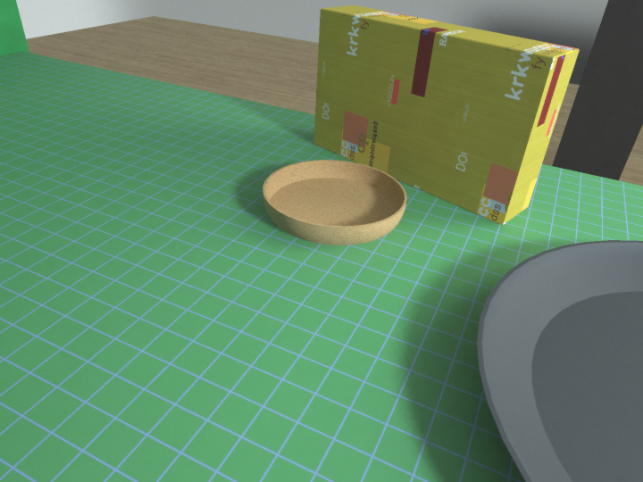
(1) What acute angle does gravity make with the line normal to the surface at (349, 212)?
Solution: 0°.
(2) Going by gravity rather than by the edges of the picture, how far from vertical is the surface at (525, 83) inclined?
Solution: 0°.
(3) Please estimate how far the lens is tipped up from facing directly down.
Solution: 57°.
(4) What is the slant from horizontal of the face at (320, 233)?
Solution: 83°.
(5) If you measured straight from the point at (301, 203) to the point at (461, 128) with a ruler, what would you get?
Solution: 14 centimeters.
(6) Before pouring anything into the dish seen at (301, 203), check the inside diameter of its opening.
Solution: 11 centimeters.
